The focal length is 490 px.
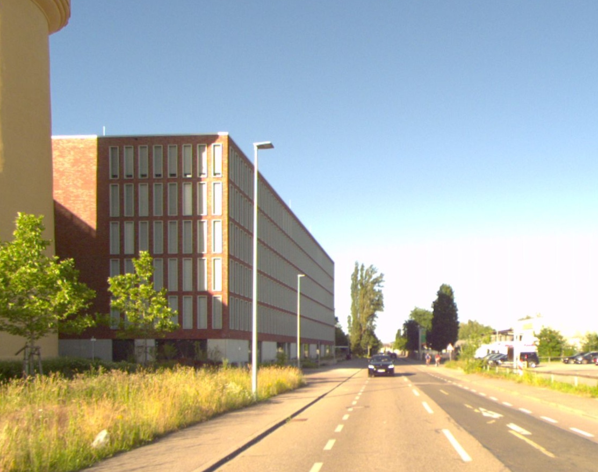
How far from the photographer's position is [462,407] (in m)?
13.9

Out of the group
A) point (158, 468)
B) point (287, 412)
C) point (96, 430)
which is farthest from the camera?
point (287, 412)

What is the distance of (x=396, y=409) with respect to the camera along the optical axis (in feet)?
45.4

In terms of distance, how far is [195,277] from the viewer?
1833 inches

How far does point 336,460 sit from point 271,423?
476cm

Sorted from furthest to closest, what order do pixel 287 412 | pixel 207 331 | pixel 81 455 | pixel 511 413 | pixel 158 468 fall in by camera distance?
1. pixel 207 331
2. pixel 287 412
3. pixel 511 413
4. pixel 81 455
5. pixel 158 468

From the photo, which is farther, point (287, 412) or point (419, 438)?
point (287, 412)

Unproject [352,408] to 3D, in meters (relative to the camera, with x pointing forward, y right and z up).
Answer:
(14.66, 1.68, -5.34)

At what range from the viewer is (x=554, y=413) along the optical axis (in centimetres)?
1315

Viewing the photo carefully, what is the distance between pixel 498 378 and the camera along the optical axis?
29384mm

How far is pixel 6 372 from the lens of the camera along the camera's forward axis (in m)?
18.5

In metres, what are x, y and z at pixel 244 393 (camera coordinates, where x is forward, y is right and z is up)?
(15.21, -1.69, -4.89)

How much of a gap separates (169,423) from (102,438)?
1.57m

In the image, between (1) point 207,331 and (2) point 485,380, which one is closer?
(2) point 485,380

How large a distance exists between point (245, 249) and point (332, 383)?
25232 mm

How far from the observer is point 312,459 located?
749 cm

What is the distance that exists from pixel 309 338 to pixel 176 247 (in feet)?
119

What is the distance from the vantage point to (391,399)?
17275 mm

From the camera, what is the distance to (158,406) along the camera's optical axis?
10.0 metres

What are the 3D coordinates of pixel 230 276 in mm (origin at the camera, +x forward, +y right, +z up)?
(46146, -5825, -3791)

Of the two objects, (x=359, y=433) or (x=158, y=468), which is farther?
(x=359, y=433)

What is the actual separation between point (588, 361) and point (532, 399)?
41.9m

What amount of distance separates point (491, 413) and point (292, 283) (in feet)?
186
